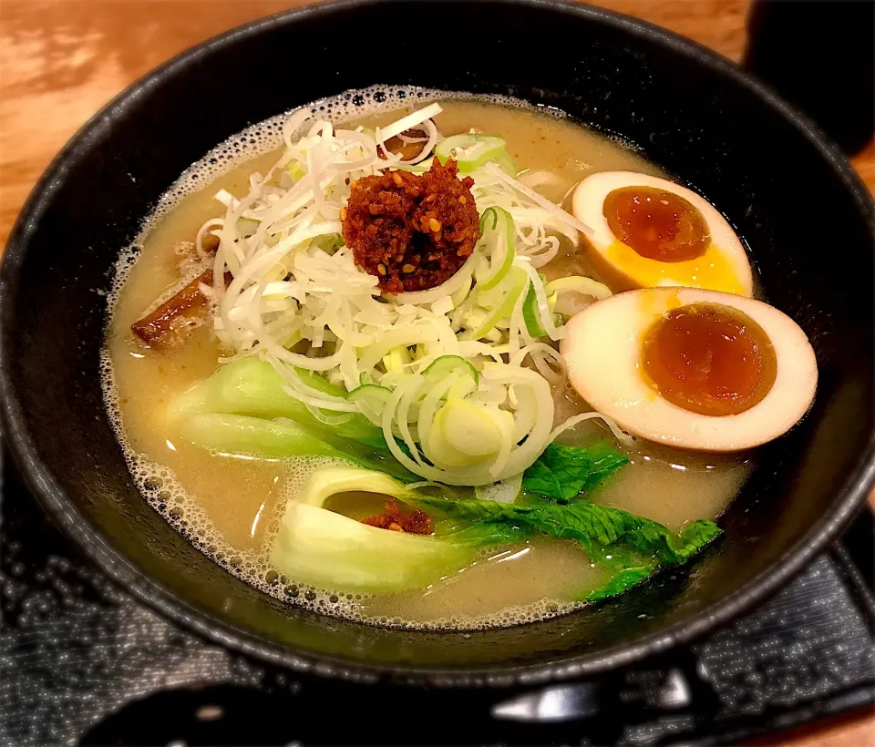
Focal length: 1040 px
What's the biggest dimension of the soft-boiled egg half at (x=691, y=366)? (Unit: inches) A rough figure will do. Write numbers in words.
two inches
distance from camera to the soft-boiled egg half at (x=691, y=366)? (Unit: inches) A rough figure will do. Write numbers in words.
nine inches
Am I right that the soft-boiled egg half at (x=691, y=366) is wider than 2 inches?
nope
